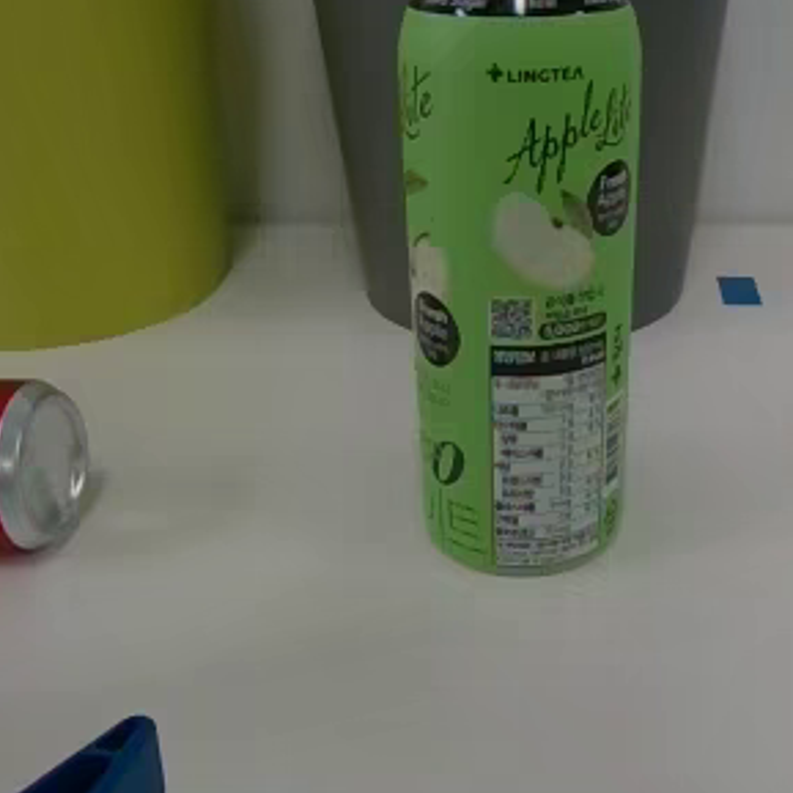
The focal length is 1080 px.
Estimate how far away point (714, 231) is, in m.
0.623
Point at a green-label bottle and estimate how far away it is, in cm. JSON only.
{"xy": [519, 83], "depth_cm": 26.0}
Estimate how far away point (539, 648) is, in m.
0.306
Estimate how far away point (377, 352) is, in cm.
47.7
